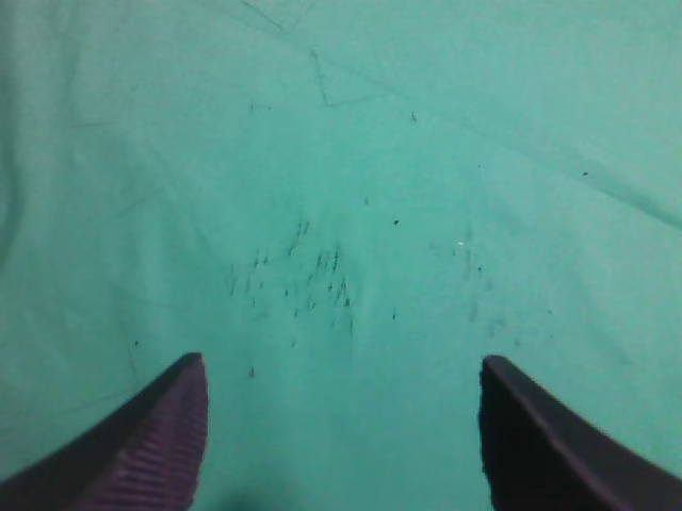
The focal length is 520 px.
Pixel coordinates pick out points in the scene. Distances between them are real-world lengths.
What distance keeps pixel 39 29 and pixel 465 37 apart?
0.717 ft

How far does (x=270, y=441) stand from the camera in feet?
0.736

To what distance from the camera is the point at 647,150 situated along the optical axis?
0.253 m

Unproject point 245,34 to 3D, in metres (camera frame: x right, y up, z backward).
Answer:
(-0.050, 0.104, -0.270)

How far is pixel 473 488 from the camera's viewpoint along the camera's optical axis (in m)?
0.220

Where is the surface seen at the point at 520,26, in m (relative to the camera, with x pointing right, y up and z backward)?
(0.090, 0.108, -0.270)

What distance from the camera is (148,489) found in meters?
0.080

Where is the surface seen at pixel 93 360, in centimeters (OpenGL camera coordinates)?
(-11.0, -5.4, -23.3)

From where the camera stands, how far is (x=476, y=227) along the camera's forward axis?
0.806 feet

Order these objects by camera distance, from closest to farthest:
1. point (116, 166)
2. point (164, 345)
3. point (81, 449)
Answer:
point (81, 449) < point (164, 345) < point (116, 166)

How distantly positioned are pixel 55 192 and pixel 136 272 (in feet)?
0.186

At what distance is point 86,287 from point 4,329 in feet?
0.128

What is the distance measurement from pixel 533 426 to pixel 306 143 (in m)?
0.194

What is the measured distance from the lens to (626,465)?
0.074 meters

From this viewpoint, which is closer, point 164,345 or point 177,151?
point 164,345

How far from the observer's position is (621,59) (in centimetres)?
26.5

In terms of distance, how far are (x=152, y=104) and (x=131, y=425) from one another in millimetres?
211

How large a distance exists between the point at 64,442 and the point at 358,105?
0.662 feet

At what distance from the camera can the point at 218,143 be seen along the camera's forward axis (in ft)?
0.842

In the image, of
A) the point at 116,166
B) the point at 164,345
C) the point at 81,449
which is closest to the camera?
the point at 81,449

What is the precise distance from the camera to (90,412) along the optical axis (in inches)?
8.95

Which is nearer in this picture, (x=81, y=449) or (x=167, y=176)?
(x=81, y=449)
